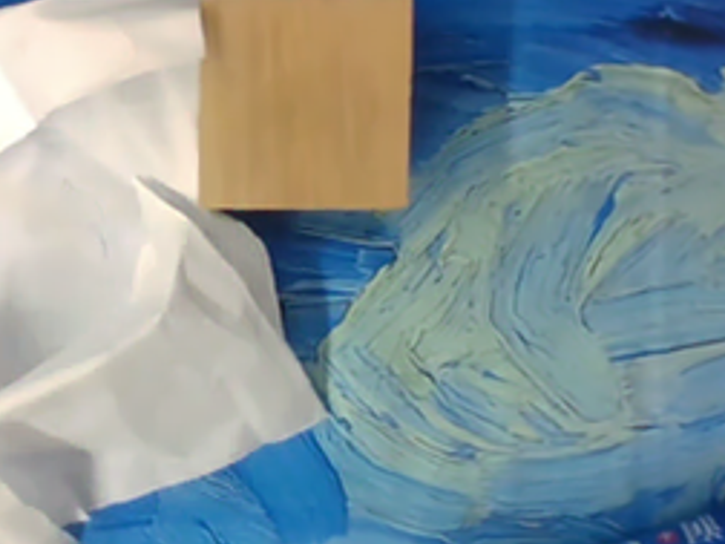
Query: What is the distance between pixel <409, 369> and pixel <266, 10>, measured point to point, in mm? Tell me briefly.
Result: The segment joining pixel <409, 369> and pixel <266, 10> has a length of 140 millimeters.
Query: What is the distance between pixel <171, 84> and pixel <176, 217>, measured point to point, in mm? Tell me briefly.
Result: The segment joining pixel <171, 84> and pixel <176, 217> has a length of 50 millimeters.
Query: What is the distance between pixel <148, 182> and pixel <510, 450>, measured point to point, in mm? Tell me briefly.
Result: The segment joining pixel <148, 182> and pixel <510, 450> has a length of 152 millimeters.
